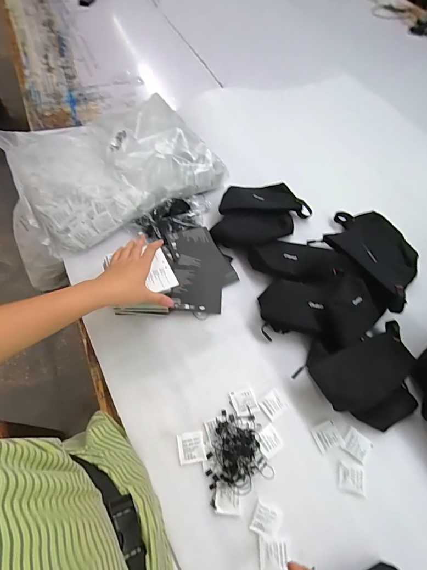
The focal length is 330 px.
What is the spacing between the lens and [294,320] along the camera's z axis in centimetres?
59.7

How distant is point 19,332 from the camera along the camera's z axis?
387mm

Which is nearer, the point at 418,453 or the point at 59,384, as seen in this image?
the point at 418,453

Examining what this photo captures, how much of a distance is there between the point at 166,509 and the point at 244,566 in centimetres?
12.3

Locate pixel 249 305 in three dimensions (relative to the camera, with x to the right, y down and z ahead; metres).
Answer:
(0.070, 0.039, 0.652)

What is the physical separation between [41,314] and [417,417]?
602mm

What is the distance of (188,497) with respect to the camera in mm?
476

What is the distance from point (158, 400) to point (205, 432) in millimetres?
91

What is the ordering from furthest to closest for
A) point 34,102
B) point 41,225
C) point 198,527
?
point 34,102 > point 41,225 > point 198,527

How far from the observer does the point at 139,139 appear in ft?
2.458

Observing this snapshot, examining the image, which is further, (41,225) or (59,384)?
(59,384)

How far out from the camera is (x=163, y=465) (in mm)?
495

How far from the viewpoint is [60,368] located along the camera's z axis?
1307mm

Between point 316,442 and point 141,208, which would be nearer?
point 316,442

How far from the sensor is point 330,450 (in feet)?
1.712

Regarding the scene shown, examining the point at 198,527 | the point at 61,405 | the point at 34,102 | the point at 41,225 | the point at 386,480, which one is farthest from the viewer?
the point at 61,405

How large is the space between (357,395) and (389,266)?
31.2 centimetres

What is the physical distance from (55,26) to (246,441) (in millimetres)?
1626

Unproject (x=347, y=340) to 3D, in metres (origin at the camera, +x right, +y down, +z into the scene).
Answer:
(0.241, 0.099, 0.597)

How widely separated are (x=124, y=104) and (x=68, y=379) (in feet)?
3.320

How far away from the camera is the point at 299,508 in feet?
1.564

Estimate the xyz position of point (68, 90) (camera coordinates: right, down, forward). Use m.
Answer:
(-0.449, -0.602, 1.031)

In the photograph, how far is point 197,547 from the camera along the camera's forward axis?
0.446 metres
